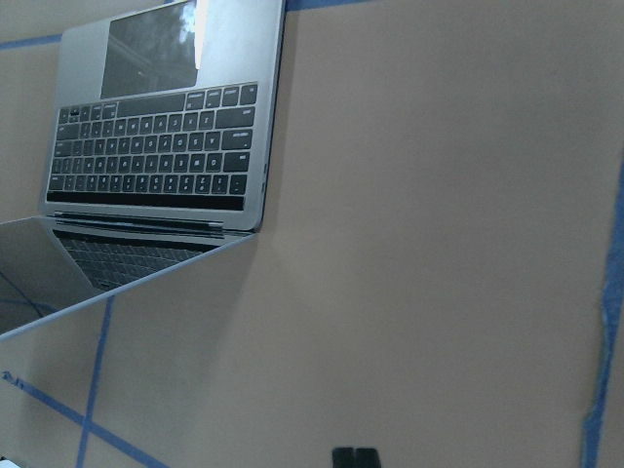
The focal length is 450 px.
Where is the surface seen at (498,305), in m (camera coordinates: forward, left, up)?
(0.263, -0.108, -0.043)

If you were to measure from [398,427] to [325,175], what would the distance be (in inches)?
6.98

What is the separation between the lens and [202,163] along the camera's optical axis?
1.249 ft

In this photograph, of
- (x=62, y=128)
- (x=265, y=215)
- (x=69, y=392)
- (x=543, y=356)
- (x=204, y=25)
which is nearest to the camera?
(x=543, y=356)

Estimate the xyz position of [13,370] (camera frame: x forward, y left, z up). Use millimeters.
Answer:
(501, 335, -155)

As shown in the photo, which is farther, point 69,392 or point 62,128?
point 62,128

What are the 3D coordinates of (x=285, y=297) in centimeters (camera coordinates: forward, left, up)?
(33.6, 2.1, -4.9)

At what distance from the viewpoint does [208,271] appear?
37.5 centimetres

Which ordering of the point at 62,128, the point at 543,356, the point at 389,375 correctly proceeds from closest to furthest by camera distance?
1. the point at 543,356
2. the point at 389,375
3. the point at 62,128

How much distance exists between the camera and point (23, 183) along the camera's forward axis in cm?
53.4

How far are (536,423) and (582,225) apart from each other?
0.365ft

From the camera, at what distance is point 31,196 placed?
0.52 m

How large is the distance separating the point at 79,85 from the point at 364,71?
33.3 centimetres

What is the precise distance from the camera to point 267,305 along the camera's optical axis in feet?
1.12

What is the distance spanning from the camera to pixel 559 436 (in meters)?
0.24

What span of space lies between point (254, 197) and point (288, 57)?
0.12 meters

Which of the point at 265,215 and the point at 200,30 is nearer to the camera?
the point at 265,215

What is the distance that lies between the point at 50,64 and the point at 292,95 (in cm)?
36.1

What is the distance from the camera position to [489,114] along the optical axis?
0.28 m

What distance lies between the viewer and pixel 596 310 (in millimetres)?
239

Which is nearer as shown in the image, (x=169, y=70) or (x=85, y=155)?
(x=169, y=70)

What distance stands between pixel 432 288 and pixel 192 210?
20.8 cm

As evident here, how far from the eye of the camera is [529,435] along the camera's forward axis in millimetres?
247
